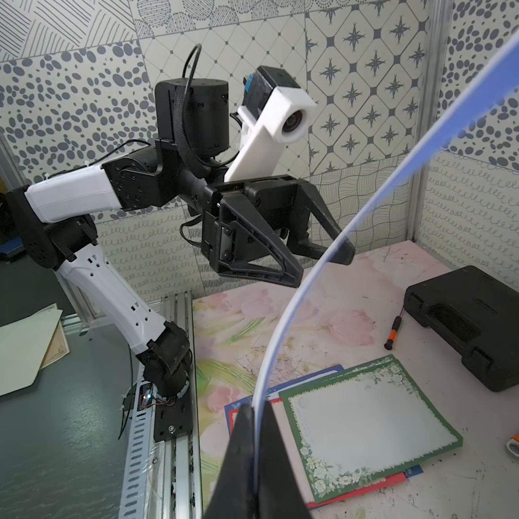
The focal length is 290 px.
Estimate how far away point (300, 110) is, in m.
0.218
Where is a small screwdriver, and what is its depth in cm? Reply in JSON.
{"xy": [397, 321], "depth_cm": 65.4}
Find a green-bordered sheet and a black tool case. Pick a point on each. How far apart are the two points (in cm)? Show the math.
Green-bordered sheet: at (368, 426), depth ≈ 49.5 cm
Black tool case: at (512, 339), depth ≈ 51.4 cm
Offset in the image plane ≈ 29.4 cm
Depth offset = 51.4 - 49.5 = 1.9 cm
Straight-line distance = √(offset in the image plane² + depth offset²) = √(29.4² + 1.9²) = 29.5 cm
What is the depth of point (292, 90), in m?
0.210
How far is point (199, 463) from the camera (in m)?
0.491
